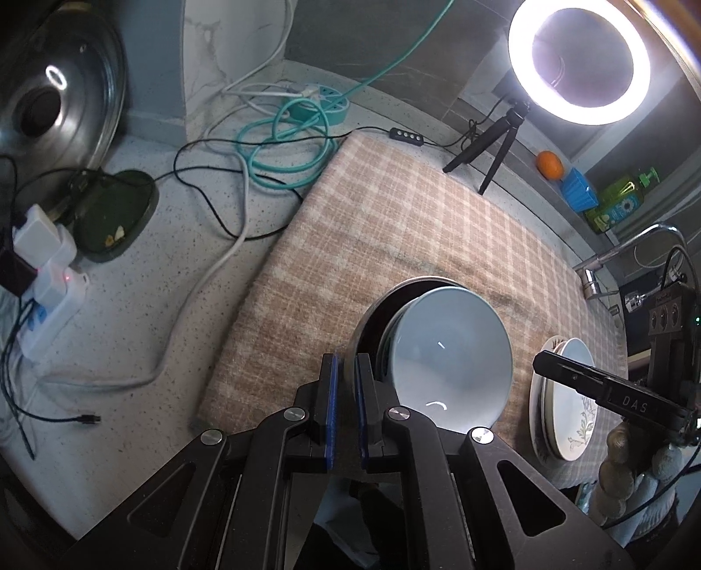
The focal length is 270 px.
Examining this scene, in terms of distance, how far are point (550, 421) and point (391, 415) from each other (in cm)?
29.4

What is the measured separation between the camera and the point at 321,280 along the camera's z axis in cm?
25.7

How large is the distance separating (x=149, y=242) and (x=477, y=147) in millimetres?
515

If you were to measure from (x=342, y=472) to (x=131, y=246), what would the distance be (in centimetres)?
32.6

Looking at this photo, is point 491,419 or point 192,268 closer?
point 491,419

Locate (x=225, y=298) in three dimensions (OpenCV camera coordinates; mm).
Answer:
(-120, 7, 251)

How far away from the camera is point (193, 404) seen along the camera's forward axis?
20.4 centimetres

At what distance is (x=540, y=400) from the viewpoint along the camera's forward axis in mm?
248

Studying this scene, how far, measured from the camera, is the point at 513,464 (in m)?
0.050

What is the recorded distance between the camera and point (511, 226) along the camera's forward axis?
0.405 metres

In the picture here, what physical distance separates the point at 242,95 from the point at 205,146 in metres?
0.090

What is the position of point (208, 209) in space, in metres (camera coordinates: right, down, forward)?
(-0.162, -0.096, 0.278)

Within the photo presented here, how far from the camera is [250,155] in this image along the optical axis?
0.312 m

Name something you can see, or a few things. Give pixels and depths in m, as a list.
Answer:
- cloth (394,219): 0.313 m
- bowls (447,351): 0.161 m

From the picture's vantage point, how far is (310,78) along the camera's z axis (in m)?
0.424

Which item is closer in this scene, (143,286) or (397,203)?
(143,286)

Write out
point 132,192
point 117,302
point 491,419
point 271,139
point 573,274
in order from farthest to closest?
point 573,274
point 271,139
point 132,192
point 117,302
point 491,419

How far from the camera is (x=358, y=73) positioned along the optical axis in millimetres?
404
